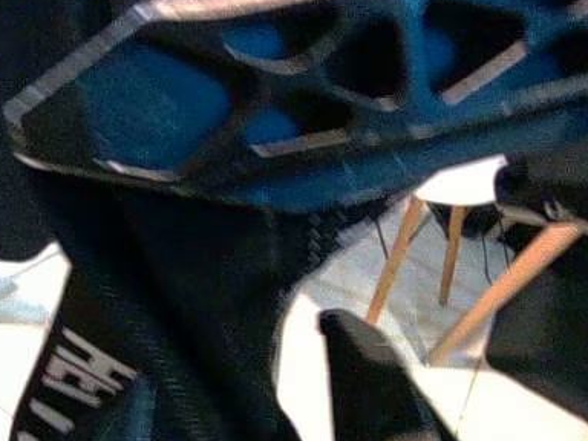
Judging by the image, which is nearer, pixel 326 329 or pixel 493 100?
pixel 493 100

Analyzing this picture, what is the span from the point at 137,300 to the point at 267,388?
0.91 inches

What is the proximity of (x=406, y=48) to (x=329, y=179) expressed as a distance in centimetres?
1.8

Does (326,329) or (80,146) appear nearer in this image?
(80,146)

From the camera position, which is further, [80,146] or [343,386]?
[343,386]

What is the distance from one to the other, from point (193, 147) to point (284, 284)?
3.0cm

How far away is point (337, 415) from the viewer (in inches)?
3.98

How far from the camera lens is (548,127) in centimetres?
8.5

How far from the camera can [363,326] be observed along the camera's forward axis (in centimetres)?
10.1

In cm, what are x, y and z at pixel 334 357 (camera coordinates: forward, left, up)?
(10.2, -0.6, -2.2)

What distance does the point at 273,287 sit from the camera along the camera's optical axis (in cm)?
9.7

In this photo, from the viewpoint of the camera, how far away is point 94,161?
0.080 m

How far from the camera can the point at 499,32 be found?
0.080 m

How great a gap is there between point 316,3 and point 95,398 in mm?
103

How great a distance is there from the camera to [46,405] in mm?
143

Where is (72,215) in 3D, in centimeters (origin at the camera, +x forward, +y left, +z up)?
(8.8, 3.2, 0.1)

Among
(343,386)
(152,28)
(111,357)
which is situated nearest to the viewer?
(152,28)

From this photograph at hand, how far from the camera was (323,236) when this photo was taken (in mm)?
98

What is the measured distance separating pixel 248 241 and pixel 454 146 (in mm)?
31

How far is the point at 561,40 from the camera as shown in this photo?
0.080m

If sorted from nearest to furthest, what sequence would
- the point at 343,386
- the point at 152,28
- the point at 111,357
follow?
the point at 152,28 < the point at 343,386 < the point at 111,357

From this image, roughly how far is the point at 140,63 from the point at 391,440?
0.184ft

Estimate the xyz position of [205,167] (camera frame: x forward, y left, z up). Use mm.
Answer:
(80, 11, 7)
